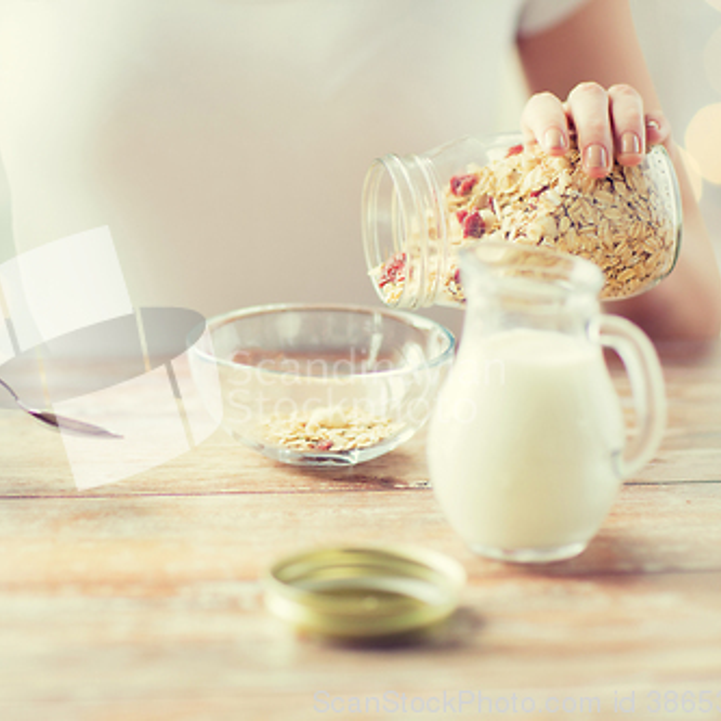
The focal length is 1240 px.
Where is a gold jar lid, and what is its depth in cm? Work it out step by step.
Location: (364, 592)
Edge pixels: (265, 594), (462, 587)
Span in the image = √((462 - 265)² + (594 - 587)²) = 197 px
True span ≈ 8.4 cm
Distance from the camera = focal length × true span / span in the image = 1240 × 8.4 / 197 = 52.9 cm
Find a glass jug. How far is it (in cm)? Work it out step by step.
Location: (538, 408)
Edge pixels: (527, 561), (548, 252)
Span in the image = √((548 - 527)² + (561 - 252)²) = 310 px
True span ≈ 13.8 cm
Distance from the camera = focal length × true span / span in the image = 1240 × 13.8 / 310 = 55.2 cm
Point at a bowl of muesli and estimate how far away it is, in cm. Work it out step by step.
Location: (321, 379)
Edge pixels: (195, 377), (442, 379)
Span in the image = √((442 - 195)² + (379 - 377)²) = 247 px
True span ≈ 13.9 cm
Distance from the camera = focal length × true span / span in the image = 1240 × 13.9 / 247 = 69.8 cm
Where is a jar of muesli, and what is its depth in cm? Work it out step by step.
Location: (514, 215)
Edge pixels: (362, 219), (680, 213)
Span in the image = √((680 - 362)² + (219 - 213)²) = 318 px
True span ≈ 17.4 cm
Distance from the camera = focal length × true span / span in the image = 1240 × 17.4 / 318 = 67.8 cm
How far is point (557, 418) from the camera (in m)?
0.54
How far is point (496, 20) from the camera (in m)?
1.02
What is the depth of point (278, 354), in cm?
78.3
